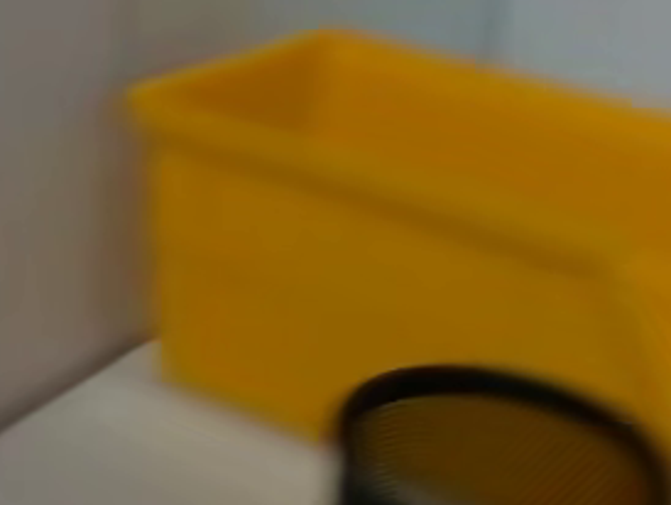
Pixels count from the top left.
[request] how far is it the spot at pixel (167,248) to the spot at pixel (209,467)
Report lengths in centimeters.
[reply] 8.1 cm.
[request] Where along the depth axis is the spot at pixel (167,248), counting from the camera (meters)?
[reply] 0.544 m.
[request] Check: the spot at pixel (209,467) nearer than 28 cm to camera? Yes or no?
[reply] No.
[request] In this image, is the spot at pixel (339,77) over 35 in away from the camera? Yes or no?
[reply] No.
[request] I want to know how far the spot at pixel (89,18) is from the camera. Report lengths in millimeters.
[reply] 520 mm.
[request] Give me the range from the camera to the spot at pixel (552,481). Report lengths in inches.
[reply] 15.4 in.
